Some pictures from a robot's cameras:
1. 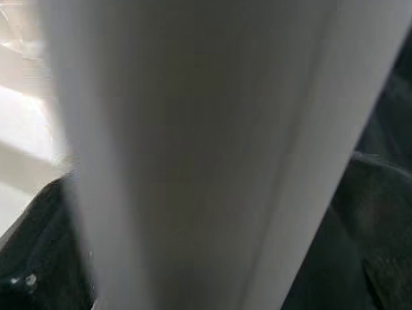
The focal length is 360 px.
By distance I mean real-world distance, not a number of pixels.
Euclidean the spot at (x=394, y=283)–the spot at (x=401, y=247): 0.007 m
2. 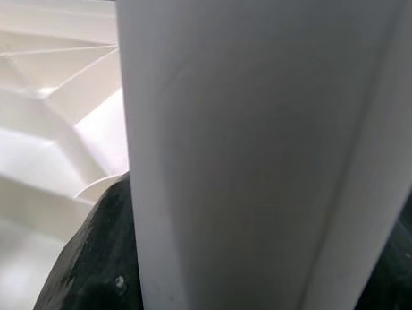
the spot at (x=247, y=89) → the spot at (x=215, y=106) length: 0.005 m
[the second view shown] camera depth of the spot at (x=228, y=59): 0.043 m
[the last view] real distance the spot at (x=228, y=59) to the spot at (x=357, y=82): 0.015 m
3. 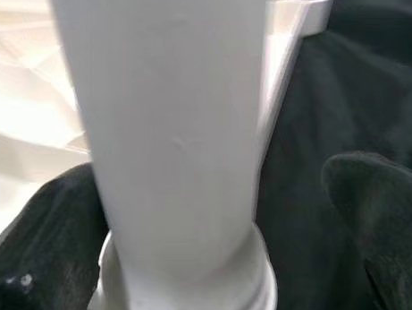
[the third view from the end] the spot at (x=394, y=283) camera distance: 0.070 m
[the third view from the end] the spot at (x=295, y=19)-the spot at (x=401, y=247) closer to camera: the spot at (x=295, y=19)
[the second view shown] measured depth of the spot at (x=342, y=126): 0.045 m
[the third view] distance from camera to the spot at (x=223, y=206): 0.066 m
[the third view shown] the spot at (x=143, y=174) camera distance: 0.060 m
